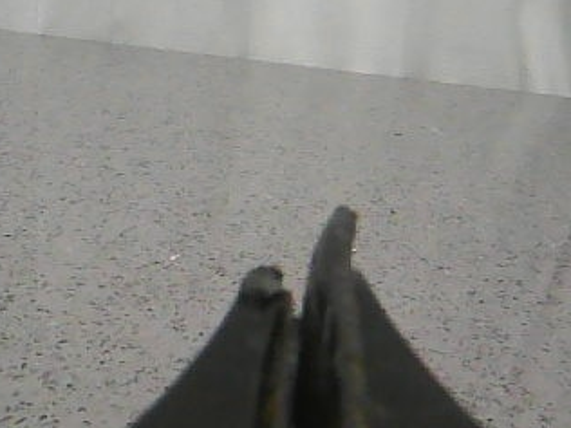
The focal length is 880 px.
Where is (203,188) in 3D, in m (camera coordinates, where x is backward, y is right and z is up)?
(-0.482, -0.044, 0.014)

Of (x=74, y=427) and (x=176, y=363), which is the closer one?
(x=74, y=427)

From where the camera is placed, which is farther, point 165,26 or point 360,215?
point 165,26

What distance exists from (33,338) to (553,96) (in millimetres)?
595

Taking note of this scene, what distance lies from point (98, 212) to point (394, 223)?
151mm

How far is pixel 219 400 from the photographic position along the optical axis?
0.086m

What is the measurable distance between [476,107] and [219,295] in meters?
0.411

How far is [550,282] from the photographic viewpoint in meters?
0.417

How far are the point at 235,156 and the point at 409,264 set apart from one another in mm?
160

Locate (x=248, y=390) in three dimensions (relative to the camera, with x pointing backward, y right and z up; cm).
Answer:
(-8.7, -0.4, -1.7)

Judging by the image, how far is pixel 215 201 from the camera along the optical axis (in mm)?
464

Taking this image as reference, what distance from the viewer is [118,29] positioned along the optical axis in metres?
0.779

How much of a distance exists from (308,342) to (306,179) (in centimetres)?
40.0

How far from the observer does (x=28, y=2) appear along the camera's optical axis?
77.0 centimetres

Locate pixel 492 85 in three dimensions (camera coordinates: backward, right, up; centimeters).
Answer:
(-79.5, 18.9, 11.6)

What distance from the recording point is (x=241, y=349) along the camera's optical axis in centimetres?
9.9

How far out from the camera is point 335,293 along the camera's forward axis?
4.40 inches

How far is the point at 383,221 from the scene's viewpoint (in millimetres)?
467

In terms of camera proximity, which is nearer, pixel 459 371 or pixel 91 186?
pixel 459 371

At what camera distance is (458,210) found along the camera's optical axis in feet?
1.617

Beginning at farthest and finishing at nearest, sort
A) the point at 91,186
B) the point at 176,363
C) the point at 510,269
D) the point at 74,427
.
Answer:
the point at 91,186
the point at 510,269
the point at 176,363
the point at 74,427

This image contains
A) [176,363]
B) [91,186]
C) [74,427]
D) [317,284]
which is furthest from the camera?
[91,186]
